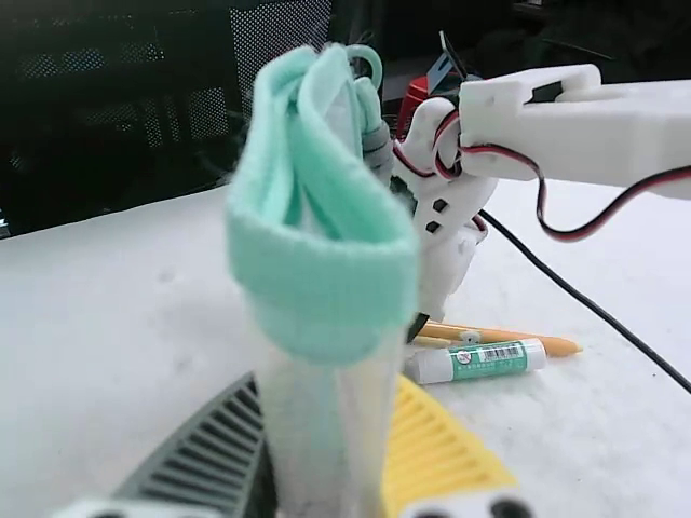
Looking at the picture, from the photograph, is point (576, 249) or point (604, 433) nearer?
point (604, 433)

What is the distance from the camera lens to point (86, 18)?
1.539 ft

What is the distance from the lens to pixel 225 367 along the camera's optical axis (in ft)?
1.021

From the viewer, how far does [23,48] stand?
468 mm

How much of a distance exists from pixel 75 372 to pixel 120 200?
0.356 m

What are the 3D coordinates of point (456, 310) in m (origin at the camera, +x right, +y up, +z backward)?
(0.078, -0.038, -0.346)

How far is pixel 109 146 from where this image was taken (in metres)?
0.573

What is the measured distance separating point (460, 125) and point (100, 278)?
0.304 m

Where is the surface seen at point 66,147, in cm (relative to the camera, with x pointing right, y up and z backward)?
(-31.6, 12.3, -55.2)

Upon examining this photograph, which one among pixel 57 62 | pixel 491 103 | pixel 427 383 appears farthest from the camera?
pixel 57 62

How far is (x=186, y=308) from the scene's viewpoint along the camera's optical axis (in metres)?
0.355

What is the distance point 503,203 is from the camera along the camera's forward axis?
1.464 feet

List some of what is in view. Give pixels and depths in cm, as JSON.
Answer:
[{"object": "loose pen", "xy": [553, 346], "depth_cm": 31.0}, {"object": "glue stick", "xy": [481, 362], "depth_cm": 29.6}]

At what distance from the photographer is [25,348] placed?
0.334 metres

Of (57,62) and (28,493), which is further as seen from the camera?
(57,62)

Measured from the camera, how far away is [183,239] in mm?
423

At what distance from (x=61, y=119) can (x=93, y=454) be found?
406 millimetres

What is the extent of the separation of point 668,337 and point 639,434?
0.086m
